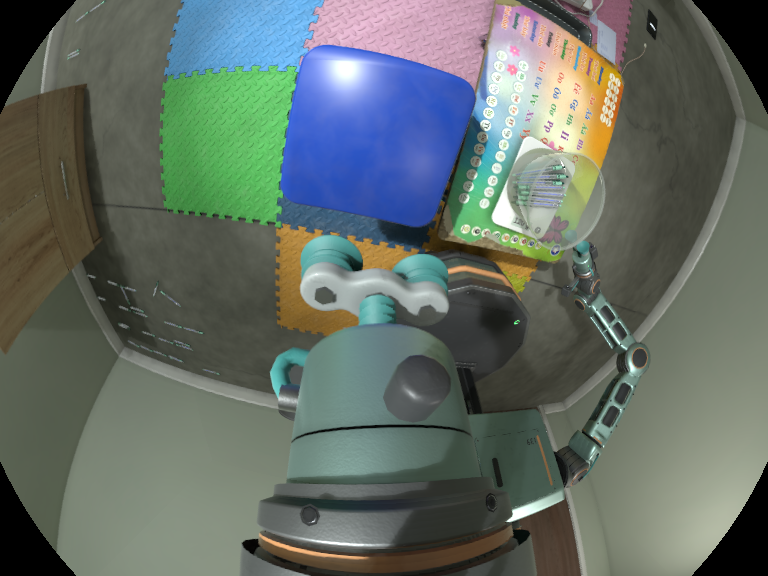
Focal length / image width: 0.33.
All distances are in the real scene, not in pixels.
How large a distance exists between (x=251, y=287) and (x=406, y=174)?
0.831m

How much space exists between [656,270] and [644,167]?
32.97 inches

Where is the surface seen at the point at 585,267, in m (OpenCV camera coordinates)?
(0.504, -0.051, 0.494)

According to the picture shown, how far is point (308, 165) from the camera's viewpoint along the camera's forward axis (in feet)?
1.162

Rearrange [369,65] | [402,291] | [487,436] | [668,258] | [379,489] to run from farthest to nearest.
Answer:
[668,258], [487,436], [369,65], [402,291], [379,489]

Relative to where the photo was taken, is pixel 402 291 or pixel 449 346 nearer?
pixel 402 291

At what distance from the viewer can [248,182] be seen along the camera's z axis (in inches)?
26.62

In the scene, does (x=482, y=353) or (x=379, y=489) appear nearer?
(x=379, y=489)

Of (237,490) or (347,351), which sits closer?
(347,351)

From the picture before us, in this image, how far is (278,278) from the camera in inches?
36.31

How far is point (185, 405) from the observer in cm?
119.8

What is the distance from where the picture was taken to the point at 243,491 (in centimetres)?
94.8

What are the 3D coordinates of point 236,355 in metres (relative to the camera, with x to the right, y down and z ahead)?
(-0.831, 0.380, 1.231)

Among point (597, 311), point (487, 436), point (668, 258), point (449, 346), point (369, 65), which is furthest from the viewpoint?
point (668, 258)

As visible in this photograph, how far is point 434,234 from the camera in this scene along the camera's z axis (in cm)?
82.7

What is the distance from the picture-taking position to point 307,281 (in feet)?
0.344

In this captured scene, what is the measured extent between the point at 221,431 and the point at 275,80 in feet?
5.819

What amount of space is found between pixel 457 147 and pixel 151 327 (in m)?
1.791

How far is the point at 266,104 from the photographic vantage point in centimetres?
53.4

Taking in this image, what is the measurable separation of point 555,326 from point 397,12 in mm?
1548

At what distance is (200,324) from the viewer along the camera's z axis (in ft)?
3.527

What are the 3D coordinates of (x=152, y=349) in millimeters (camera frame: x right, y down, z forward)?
(-1648, 438, 1237)

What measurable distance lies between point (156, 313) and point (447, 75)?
1.633 meters
